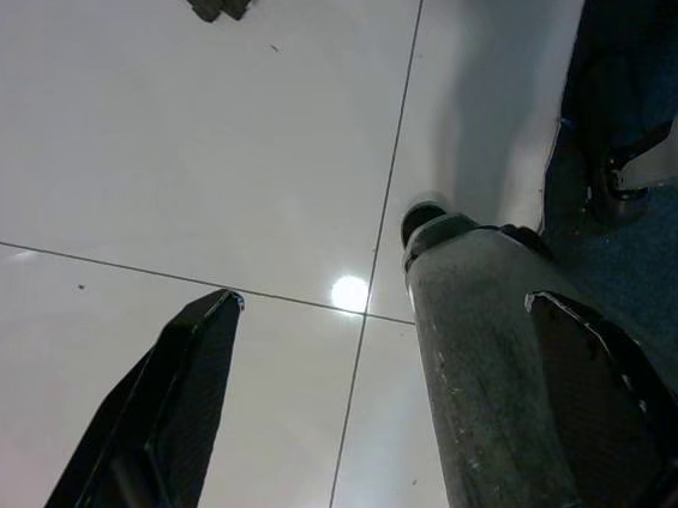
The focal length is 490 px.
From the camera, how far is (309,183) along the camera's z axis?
25.53 inches

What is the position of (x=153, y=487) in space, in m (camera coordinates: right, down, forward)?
(-0.026, 0.033, 0.071)

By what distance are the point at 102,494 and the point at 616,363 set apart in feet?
0.26

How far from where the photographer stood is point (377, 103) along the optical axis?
617 mm

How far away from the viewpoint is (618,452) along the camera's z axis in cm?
7.6

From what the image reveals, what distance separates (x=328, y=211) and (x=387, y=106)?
15.5cm

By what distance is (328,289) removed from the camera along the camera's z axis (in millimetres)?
681

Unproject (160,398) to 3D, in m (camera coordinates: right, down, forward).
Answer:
(-0.027, 0.022, 0.076)

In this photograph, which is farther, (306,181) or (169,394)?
(306,181)

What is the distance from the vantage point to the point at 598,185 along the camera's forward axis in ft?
2.03

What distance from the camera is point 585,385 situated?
8.7 cm

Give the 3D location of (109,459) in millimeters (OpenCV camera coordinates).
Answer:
(-31, 28, 68)

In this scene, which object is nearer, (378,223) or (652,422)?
(652,422)

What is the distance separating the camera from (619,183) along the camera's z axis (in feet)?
1.95

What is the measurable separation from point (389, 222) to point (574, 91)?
0.934 feet

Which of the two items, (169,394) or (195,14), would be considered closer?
(169,394)

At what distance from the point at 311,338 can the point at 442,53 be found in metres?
0.42

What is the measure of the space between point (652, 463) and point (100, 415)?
0.08 meters

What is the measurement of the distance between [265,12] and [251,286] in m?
0.36

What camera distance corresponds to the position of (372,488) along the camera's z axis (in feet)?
2.46

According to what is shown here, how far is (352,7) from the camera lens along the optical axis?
1.950ft
